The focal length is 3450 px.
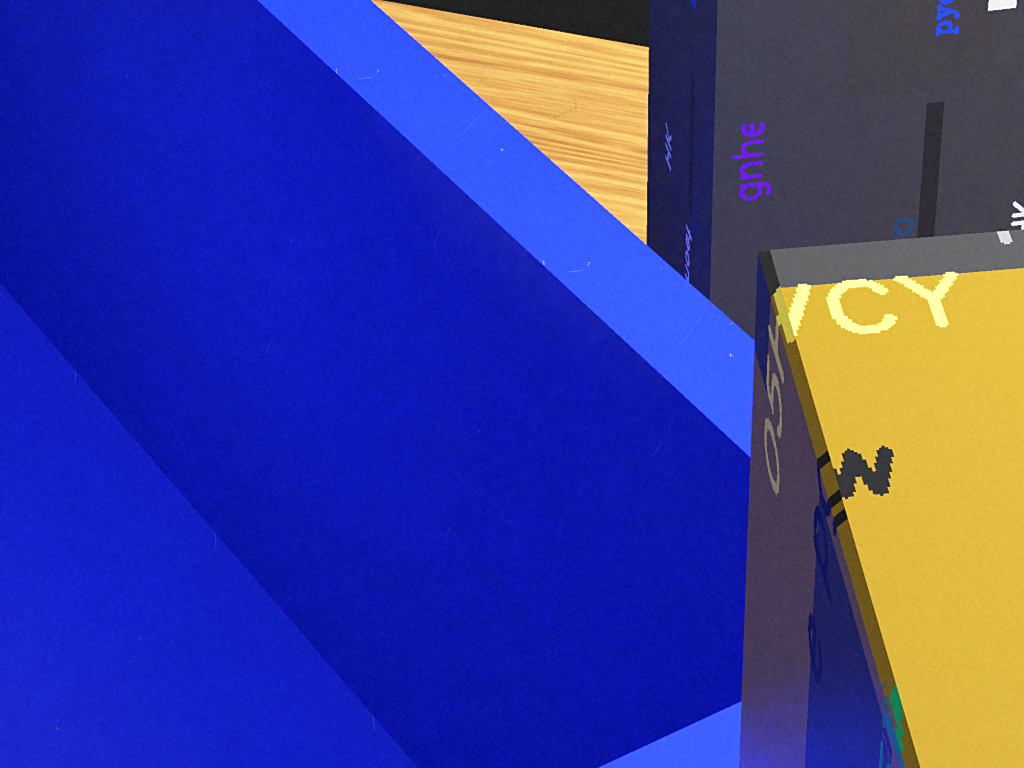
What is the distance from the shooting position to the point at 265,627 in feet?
1.778

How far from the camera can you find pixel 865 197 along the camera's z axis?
500mm

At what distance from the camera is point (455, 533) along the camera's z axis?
47.3 centimetres

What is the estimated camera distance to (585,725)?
0.457m

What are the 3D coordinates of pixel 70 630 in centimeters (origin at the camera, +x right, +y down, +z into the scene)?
(-6.9, 3.9, 54.2)

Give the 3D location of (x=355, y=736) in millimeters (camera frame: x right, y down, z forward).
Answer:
(-24, 53, 523)

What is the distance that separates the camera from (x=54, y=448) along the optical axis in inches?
22.72

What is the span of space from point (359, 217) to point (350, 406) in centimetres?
3.7

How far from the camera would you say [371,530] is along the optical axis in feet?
1.639

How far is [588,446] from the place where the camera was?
1.398ft

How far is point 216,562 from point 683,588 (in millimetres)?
153

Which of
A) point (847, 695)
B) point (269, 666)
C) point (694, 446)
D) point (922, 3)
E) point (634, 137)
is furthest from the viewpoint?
point (634, 137)

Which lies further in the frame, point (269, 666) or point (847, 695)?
point (269, 666)

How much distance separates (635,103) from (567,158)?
0.074ft

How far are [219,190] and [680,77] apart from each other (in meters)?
0.070

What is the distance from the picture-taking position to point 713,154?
490 millimetres

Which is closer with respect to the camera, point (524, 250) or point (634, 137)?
point (524, 250)

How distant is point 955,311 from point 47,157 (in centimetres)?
32.1

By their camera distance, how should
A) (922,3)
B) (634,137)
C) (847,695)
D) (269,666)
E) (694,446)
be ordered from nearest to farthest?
(847,695) → (694,446) → (922,3) → (269,666) → (634,137)

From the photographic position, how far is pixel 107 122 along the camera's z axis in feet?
1.758

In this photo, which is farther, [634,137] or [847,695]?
[634,137]

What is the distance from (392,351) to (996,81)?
3.78 inches

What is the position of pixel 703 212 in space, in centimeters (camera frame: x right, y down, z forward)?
(2.8, -2.5, 50.2)
